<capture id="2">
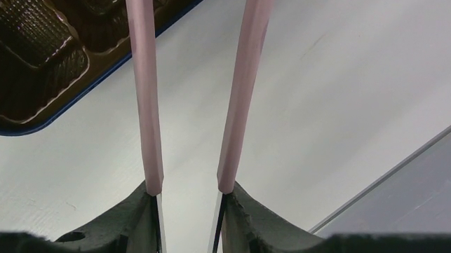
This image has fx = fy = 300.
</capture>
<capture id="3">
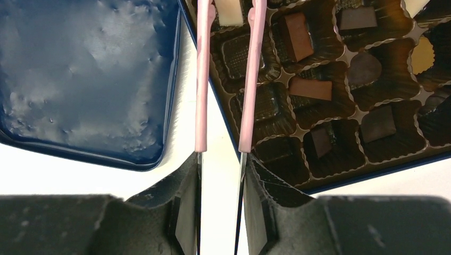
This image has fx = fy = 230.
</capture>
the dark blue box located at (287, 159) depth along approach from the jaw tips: 3.4 cm
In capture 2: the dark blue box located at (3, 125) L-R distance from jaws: 7.1 cm to the left
